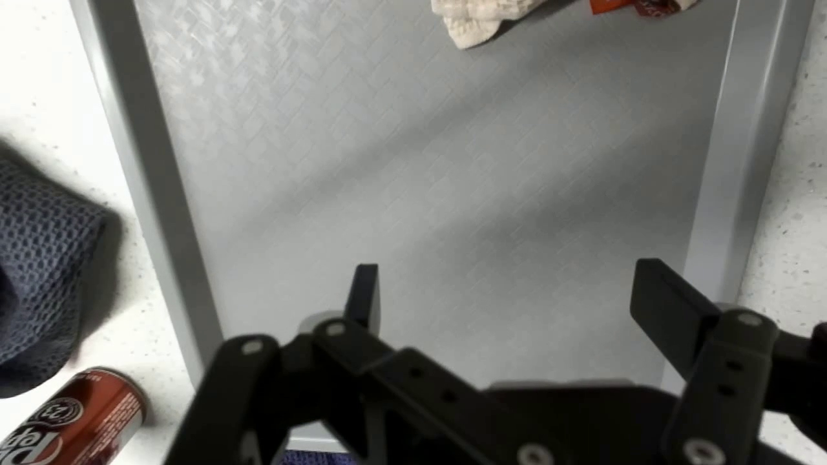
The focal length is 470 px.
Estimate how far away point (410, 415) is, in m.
0.08
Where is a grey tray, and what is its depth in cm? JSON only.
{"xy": [439, 161], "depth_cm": 23.5}
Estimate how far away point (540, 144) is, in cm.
22.6
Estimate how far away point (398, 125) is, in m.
0.23
